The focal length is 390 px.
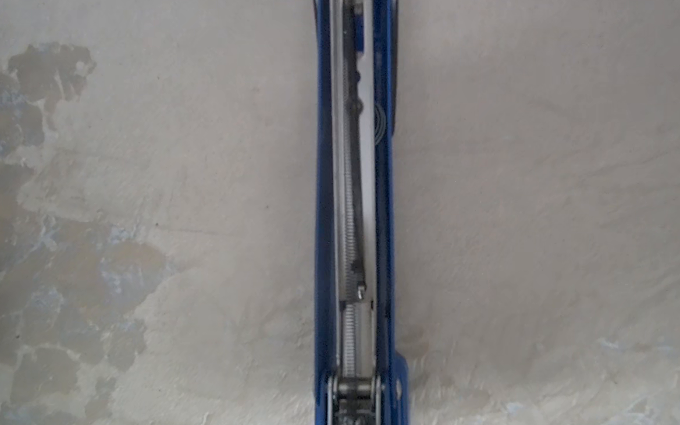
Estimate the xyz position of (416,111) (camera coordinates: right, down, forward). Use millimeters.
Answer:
(29, -34, 148)

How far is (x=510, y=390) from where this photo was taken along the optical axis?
0.127 meters

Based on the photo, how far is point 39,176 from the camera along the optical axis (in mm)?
168

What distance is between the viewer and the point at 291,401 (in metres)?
0.138

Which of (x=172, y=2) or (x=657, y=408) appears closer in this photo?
(x=657, y=408)

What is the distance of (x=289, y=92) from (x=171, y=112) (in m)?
0.048

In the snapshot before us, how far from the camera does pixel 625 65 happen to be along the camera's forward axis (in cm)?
13.9

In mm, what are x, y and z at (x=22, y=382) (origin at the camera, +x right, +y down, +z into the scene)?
(-126, 64, 156)

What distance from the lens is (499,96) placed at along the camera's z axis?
0.144 m

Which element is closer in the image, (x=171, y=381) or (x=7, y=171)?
(x=171, y=381)

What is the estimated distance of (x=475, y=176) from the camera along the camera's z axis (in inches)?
5.55

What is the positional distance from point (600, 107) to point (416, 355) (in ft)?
0.341

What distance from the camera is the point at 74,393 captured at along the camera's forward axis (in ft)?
0.498

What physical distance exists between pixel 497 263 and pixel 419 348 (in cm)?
4.0

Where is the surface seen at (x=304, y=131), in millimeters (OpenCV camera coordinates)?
(-13, -28, 154)

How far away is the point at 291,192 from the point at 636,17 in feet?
0.444

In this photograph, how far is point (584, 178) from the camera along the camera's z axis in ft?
0.443

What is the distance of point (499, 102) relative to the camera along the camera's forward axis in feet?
0.472

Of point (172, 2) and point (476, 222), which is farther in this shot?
point (172, 2)

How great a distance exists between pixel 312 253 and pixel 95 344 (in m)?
0.092

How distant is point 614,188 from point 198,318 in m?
0.156
